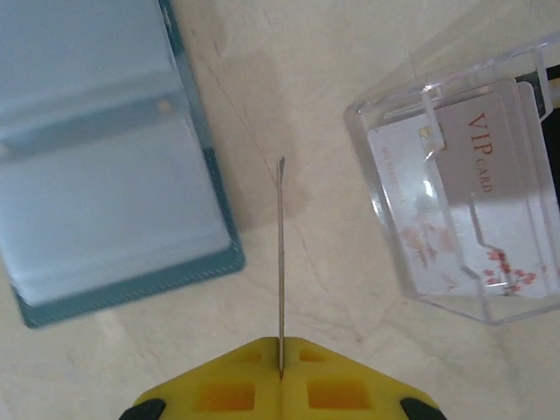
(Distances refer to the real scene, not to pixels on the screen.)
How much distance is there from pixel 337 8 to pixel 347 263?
12.0 centimetres

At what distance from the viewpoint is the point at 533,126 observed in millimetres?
132

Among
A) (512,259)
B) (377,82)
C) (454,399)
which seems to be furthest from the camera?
(454,399)

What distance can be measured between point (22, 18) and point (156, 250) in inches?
4.19

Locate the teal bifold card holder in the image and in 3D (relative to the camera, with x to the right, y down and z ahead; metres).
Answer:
(98,178), at (-0.078, -0.014, 0.160)

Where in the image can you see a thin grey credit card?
[280,245]

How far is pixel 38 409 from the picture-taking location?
190 millimetres

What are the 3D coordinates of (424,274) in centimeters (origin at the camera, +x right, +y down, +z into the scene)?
(7.0, 3.1, 18.2)

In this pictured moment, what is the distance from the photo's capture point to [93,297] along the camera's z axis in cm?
16.5

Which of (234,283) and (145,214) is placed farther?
(234,283)

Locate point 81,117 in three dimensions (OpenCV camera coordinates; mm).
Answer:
(-83, -39, 156)

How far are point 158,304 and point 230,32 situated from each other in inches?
5.24

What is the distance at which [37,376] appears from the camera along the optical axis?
0.19 meters

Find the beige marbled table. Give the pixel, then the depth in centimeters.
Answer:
(318, 101), 17.6 centimeters

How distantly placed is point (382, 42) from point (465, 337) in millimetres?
162

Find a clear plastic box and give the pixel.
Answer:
(509, 307)

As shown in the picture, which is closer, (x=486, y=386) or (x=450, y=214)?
(x=450, y=214)

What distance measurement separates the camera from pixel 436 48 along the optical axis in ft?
0.58

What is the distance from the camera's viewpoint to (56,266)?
162mm

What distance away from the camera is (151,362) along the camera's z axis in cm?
19.1

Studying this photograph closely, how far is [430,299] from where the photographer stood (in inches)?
7.89
